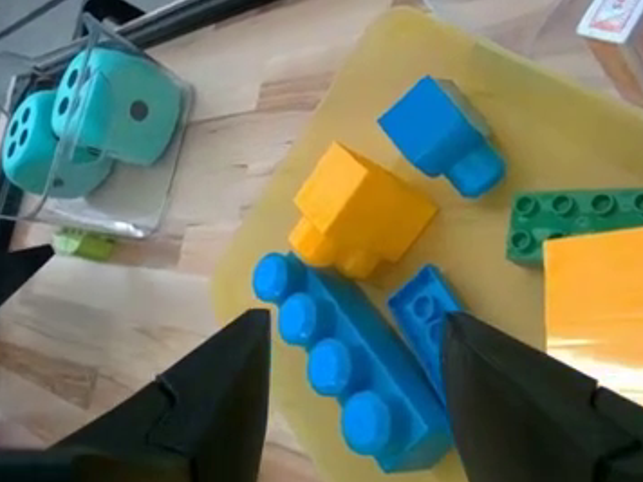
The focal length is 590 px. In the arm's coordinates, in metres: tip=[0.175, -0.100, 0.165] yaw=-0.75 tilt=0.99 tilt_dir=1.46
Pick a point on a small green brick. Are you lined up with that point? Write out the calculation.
Small green brick: pixel (551, 213)
Going straight down, the gripper lands at: (635, 402)
Error right in the image ≈ -0.013 m
Error up in the image ≈ 0.078 m
Image right, in the arm's axes = (cos(yaw), sin(yaw)) = (cos(-0.75), sin(-0.75)) = (0.732, -0.682)
Image up, in the arm's axes = (-sin(yaw), cos(yaw)) = (0.682, 0.732)
Move = error right * image right + error up * image up = -0.013 * (0.732, -0.682) + 0.078 * (0.682, 0.732) = (0.044, 0.066) m
Goal = tip + move = (0.175, -0.100) + (0.044, 0.066) = (0.219, -0.034) m
Distance to move = sqrt(0.044^2 + 0.066^2) = 0.079 m
Lined up (within 0.02 m)? 0.079 >= 0.02, so no
